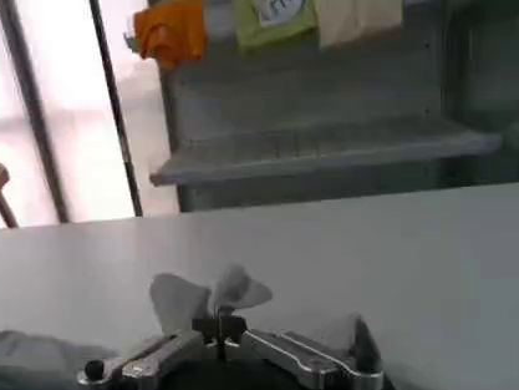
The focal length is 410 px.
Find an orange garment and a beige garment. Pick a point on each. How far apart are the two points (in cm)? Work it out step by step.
Orange garment: at (169, 24), depth ≈ 101.8 cm
Beige garment: at (352, 19), depth ≈ 94.8 cm
Offset across the image ≈ 43.1 cm
Depth offset = 101.8 - 94.8 = 7.0 cm
Distance = sqrt(offset across the image^2 + depth offset^2) = sqrt(43.1^2 + 7.0^2) = 43.7 cm
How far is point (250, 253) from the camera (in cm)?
46.0
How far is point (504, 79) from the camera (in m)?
1.187
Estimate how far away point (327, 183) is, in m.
1.439
